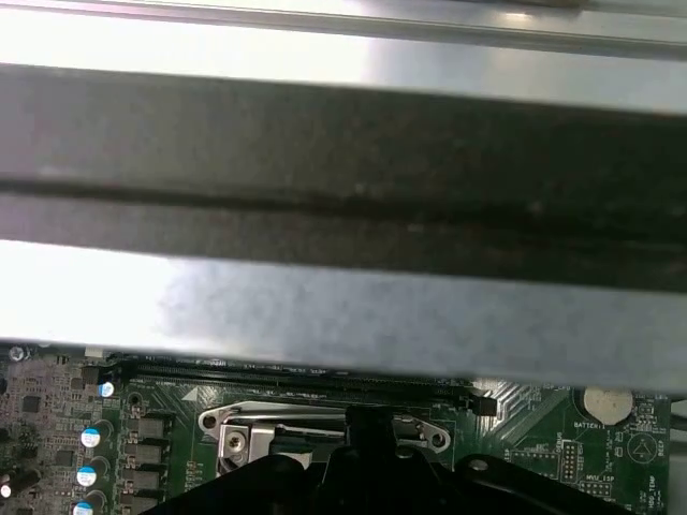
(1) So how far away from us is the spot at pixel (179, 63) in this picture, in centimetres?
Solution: Depth: 20.6 centimetres.
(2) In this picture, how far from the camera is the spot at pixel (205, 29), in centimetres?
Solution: It's roughly 20.8 centimetres from the lens.
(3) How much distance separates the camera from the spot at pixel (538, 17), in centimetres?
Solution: 20.6 centimetres.
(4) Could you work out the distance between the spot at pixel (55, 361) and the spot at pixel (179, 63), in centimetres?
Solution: I get 14.7 centimetres.
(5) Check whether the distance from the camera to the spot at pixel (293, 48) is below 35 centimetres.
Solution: Yes.
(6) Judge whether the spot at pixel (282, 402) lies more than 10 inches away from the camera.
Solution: No.
